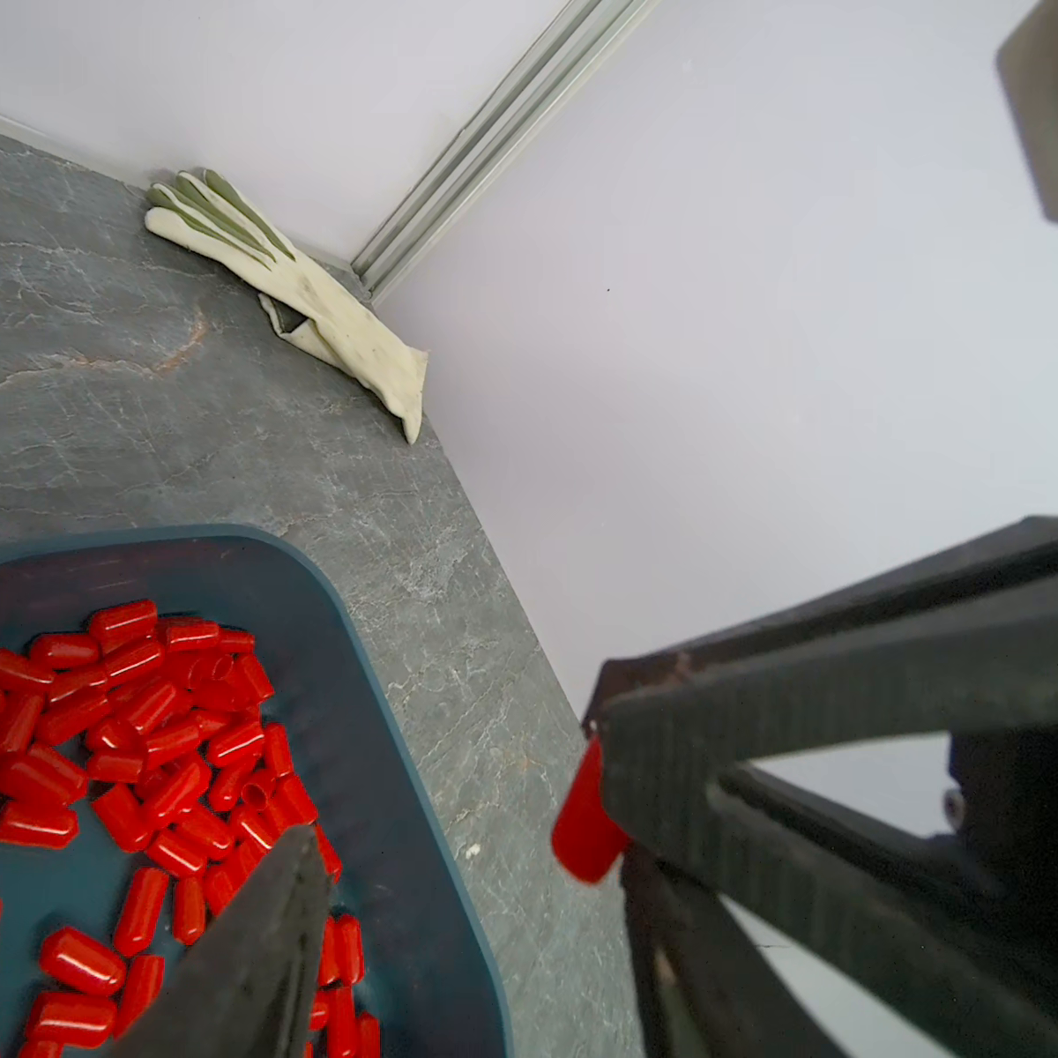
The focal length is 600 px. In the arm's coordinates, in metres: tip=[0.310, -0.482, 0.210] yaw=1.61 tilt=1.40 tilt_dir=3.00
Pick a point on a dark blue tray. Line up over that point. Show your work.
Dark blue tray: pixel (227, 575)
Where the gripper would land: (462, 858)
Offset right in the image ≈ -0.007 m
Offset up in the image ≈ 0.148 m
Image right, in the arm's axes = (cos(yaw), sin(yaw)) = (cos(1.61), sin(1.61)) = (-0.039, 0.999)
Image up, in the arm's axes = (-sin(yaw), cos(yaw)) = (-0.999, -0.039)
Move = offset right × image right + offset up × image up = -0.007 × (-0.039, 0.999) + 0.148 × (-0.999, -0.039) = (-0.148, -0.013) m
Goal = tip + move = (0.310, -0.482) + (-0.148, -0.013) = (0.162, -0.495) m
Length of the move = √((-0.148)² + (-0.013)²) = 0.149 m
Already lined up (within 0.02 m)? 0.149 ≥ 0.02, so no
